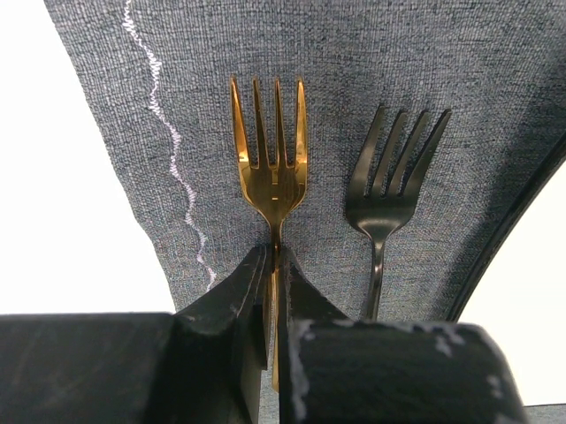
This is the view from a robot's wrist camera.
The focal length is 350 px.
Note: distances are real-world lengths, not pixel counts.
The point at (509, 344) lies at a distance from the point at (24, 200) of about twenty-four centimetres.
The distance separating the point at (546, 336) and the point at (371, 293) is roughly eleven centimetres.
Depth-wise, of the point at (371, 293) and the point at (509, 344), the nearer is the point at (371, 293).
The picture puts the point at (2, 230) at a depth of fourteen centimetres.
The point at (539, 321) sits seventeen centimetres from the camera.
